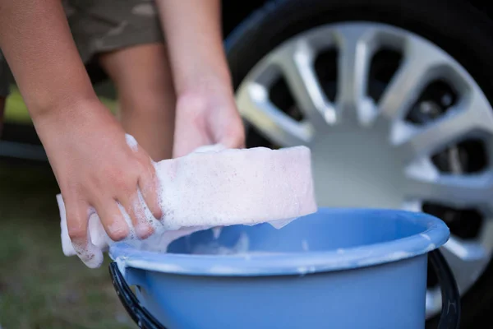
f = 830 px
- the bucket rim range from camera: 25.3 in
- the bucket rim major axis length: 10.2 in
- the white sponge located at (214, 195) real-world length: 8.8 in
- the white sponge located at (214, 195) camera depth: 28.0 in
